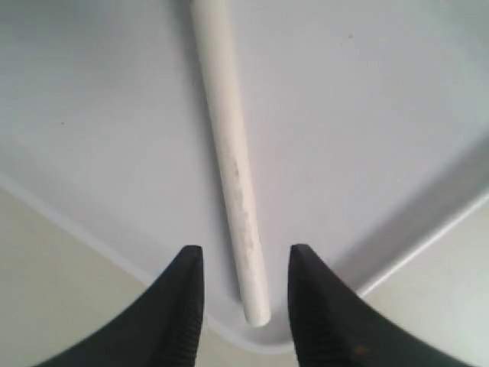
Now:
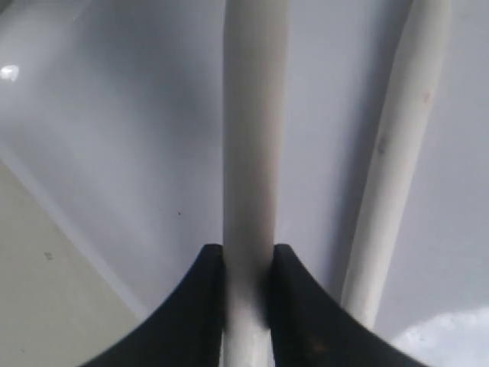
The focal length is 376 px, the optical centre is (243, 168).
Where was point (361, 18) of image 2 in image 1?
out of view
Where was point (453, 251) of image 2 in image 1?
[298, 91]
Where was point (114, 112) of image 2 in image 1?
out of view
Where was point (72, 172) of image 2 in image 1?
out of view
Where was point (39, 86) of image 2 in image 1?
out of view
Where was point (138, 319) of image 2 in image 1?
[70, 235]
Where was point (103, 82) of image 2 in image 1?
out of view
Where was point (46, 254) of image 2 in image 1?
out of view
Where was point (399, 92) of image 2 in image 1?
out of view
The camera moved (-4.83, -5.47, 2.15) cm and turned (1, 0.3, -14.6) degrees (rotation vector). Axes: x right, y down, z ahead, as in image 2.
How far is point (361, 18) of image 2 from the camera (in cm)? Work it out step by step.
Same point in image 1: out of view, so can't triangulate
Estimated depth ≈ 12.4 cm
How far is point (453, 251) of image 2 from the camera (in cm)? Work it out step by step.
Same point in image 1: (298, 91)
Lens distortion: small
Corrected for the turn = (298, 91) rotated by (-1, -0.3, 14.6) degrees = (313, 114)
Shift in x = 313 − 453 = -140 px
Pixels from centre = 313 − 243 = 70 px
Depth = (focal length × move right − pixels from centre × move ahead) ÷ shift = (376 × (-4.83) − 70 × 2.15) ÷ (-140) = (-1816.08 − 150.5) ÷ (-140) = -1966.58 ÷ (-140) = 14.0 cm
